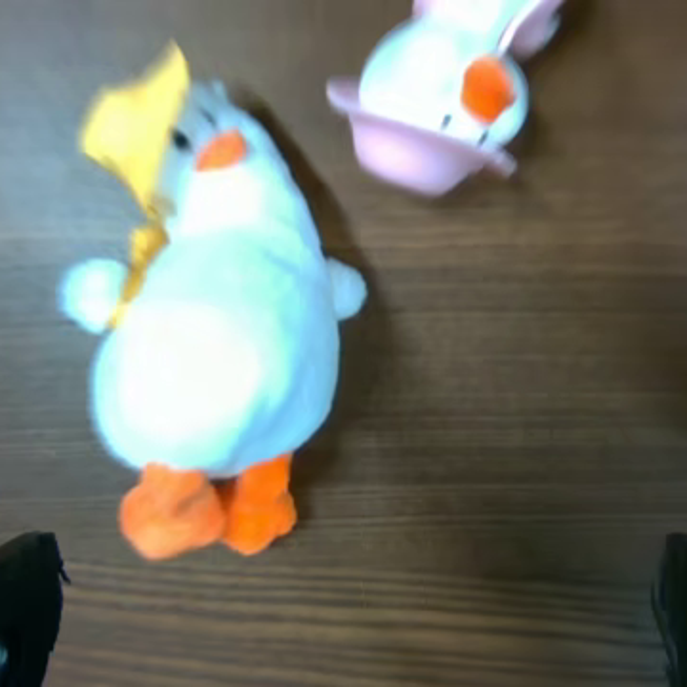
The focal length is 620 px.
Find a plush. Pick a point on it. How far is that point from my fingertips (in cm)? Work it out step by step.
Where the fingertips would meet: at (357, 564), depth: about 9.5 cm
Plush: at (218, 312), depth: about 17.2 cm
Ahead = object depth - fingertip depth = 17.2 - 9.5 = 7.7 cm
Right of the fingertips: about -3.9 cm
Down from the fingertips: about -4.3 cm
Total distance = sqrt(ahead^2 + right^2 + down^2) = sqrt(7.7^2 + (-3.9)^2 + (-4.3)^2) = 9.6 cm
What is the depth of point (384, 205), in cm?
23.5
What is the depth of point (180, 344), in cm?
17.1
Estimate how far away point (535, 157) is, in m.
0.231
